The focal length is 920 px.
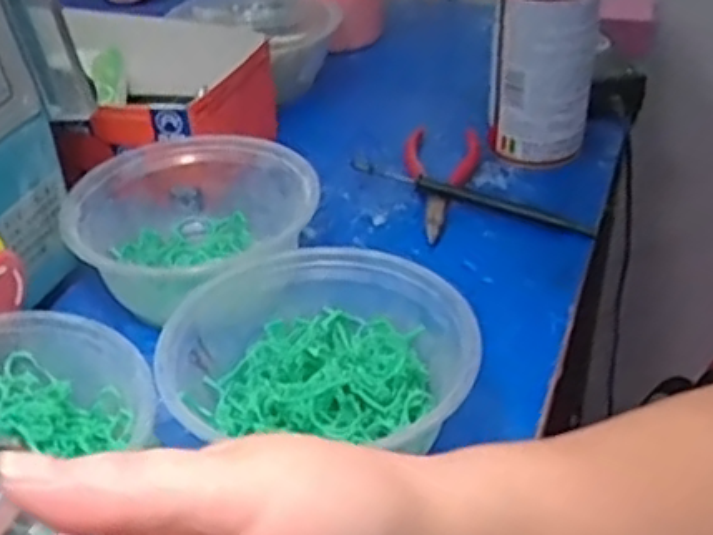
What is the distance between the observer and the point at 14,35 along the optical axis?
0.464 m

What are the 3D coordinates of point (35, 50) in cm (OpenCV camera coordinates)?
(-17.0, -11.5, 48.8)

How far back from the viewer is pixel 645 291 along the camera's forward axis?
103.0 cm

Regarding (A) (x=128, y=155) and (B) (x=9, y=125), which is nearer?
(B) (x=9, y=125)

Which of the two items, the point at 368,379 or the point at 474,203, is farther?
the point at 474,203

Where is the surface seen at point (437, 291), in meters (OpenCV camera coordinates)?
(0.038, 0.011, 0.428)

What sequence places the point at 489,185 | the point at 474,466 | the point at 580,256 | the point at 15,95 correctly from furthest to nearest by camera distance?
the point at 489,185 → the point at 580,256 → the point at 15,95 → the point at 474,466

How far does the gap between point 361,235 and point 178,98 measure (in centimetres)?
18.9

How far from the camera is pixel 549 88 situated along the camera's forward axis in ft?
1.914

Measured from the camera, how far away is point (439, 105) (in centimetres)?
71.8

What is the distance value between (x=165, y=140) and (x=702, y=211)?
0.606m

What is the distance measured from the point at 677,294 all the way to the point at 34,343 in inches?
31.54

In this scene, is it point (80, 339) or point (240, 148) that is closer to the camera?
point (80, 339)

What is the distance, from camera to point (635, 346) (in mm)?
1090

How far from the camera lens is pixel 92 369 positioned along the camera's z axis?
41.4 centimetres

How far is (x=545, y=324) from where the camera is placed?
1.619 ft

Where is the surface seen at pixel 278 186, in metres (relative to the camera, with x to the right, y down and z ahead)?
(-0.046, -0.048, 0.545)

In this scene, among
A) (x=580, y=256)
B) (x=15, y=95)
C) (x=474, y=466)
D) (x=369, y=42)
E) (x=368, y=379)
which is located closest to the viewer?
(x=474, y=466)

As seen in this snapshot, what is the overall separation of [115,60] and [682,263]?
0.643 metres

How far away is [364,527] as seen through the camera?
0.695ft

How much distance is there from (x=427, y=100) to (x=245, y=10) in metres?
0.159

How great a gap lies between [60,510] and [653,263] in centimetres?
89.2

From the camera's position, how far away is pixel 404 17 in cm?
80.4
